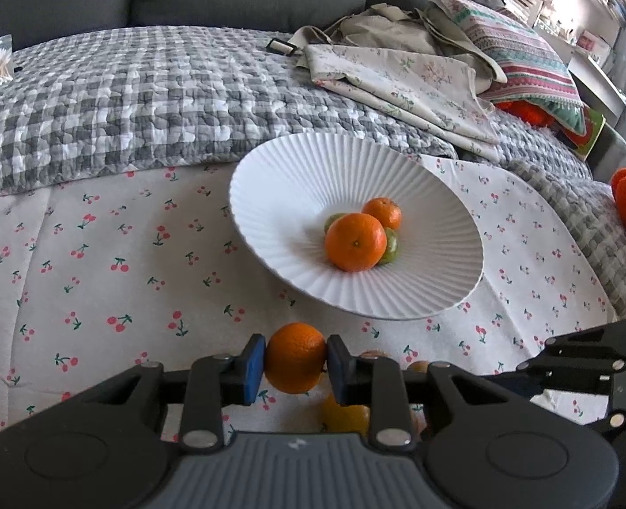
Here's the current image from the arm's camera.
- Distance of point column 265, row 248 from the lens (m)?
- 0.207 meters from the camera.
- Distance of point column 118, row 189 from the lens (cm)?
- 26.0 centimeters from the camera.
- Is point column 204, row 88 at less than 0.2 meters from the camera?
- Nope
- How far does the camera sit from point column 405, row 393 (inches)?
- 3.1 inches or so.
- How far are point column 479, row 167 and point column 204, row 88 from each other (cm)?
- That's roughly 36.1 centimeters.
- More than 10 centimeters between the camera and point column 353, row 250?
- Yep
